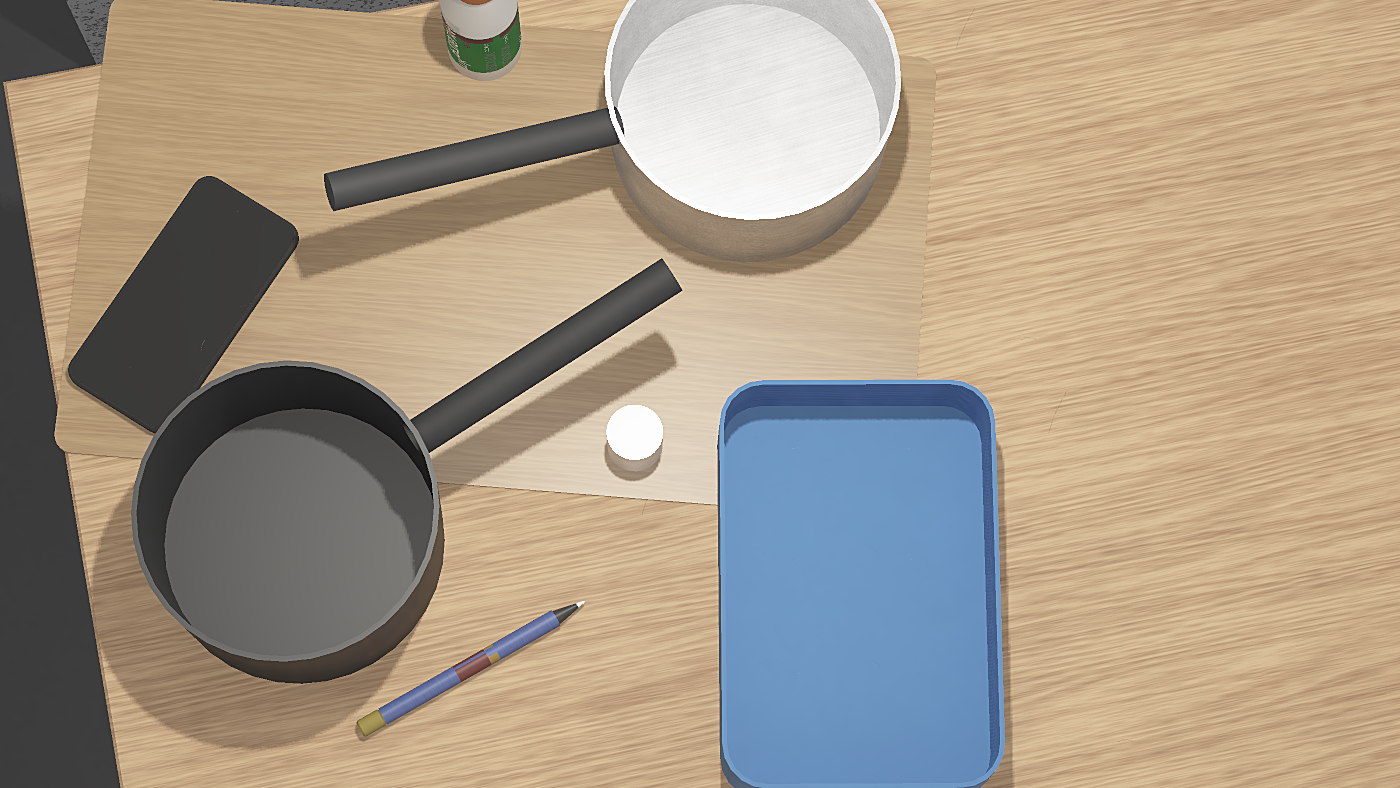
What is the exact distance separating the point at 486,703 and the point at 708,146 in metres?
0.359

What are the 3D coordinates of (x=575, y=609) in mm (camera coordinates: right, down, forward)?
(-72, 124, 1875)

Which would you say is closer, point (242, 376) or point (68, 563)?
point (242, 376)

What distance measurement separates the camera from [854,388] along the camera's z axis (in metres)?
1.868

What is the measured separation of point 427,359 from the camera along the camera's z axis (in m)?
1.915

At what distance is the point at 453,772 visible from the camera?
6.095 ft

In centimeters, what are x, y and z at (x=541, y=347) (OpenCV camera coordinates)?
(-8.8, -2.6, 180.4)

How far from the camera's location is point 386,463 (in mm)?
1895

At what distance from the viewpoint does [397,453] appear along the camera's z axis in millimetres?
1897

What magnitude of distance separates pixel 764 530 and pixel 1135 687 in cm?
23.3

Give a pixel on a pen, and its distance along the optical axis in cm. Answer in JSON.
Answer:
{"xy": [465, 669], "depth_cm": 186.2}

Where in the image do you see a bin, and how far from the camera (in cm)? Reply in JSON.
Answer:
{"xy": [859, 585], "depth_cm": 188.4}

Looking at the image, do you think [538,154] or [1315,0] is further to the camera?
[1315,0]

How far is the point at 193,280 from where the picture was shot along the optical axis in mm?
1915

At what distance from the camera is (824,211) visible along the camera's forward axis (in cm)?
186.4

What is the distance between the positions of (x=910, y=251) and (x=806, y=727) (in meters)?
0.293

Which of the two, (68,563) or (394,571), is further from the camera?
(68,563)

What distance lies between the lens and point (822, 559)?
6.191 feet

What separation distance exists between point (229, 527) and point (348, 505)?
7.0 centimetres
